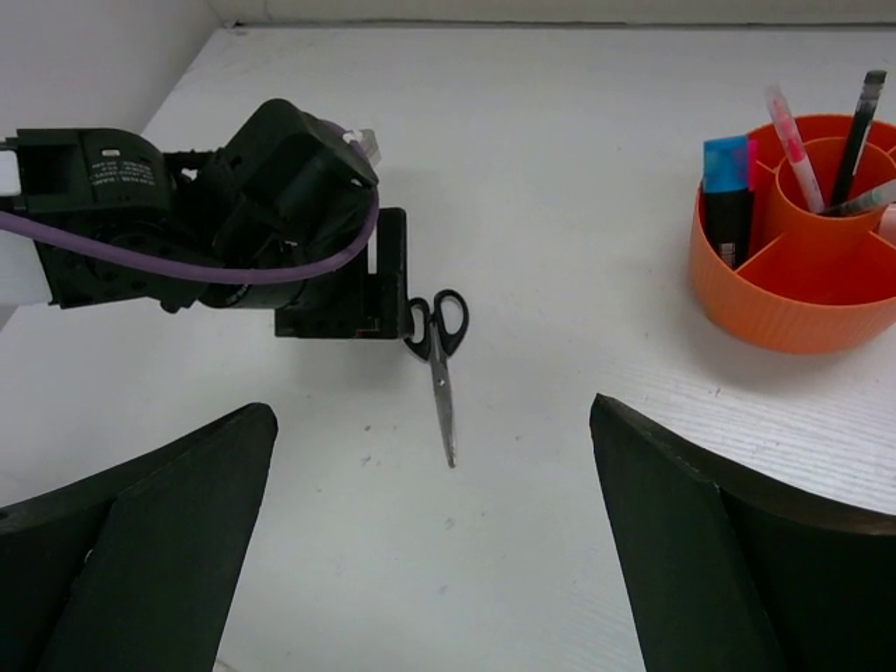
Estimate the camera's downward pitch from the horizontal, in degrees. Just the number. 59
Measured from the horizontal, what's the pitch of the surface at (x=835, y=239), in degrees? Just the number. 84
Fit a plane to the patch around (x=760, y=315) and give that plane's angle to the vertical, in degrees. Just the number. 2
